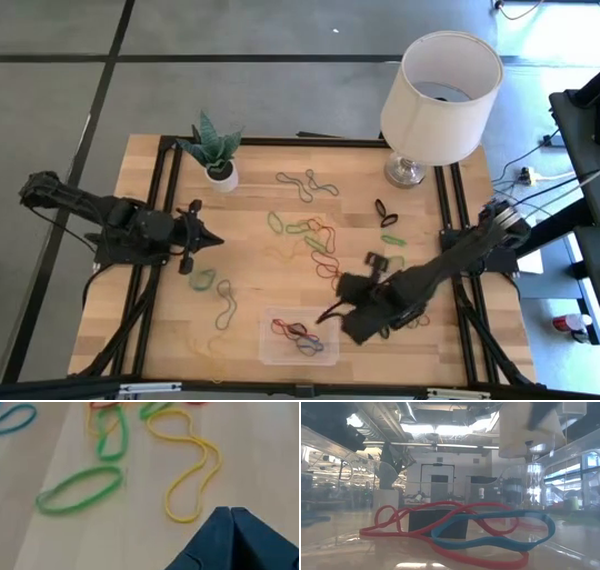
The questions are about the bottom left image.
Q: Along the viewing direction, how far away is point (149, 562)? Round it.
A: about 0.26 meters
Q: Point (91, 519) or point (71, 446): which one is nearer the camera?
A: point (91, 519)
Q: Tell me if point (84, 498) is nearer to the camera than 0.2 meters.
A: no
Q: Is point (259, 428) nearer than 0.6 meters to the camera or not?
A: yes
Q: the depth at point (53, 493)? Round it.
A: about 0.31 meters
